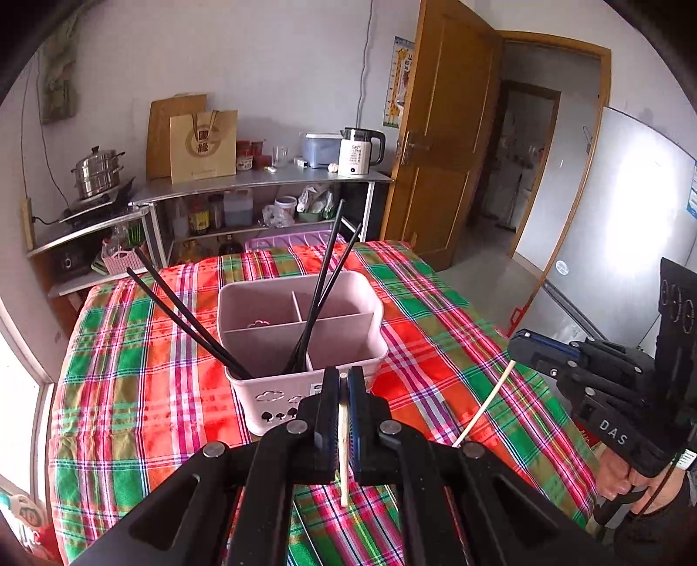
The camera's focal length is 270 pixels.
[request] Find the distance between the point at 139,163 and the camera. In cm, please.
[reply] Close to 94 cm.
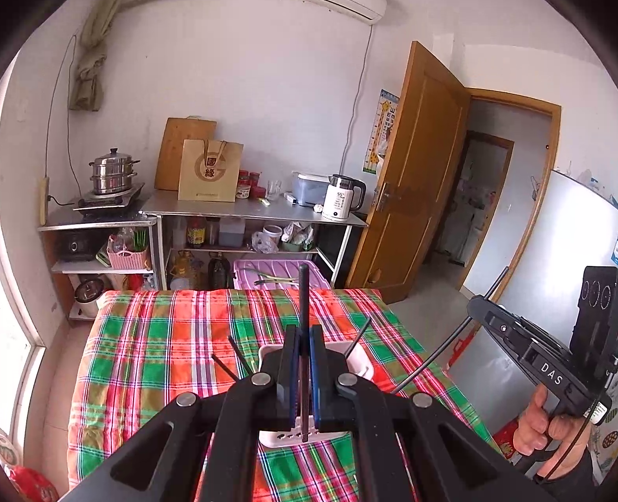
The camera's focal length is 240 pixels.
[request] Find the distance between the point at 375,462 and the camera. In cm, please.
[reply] Close to 4 cm.
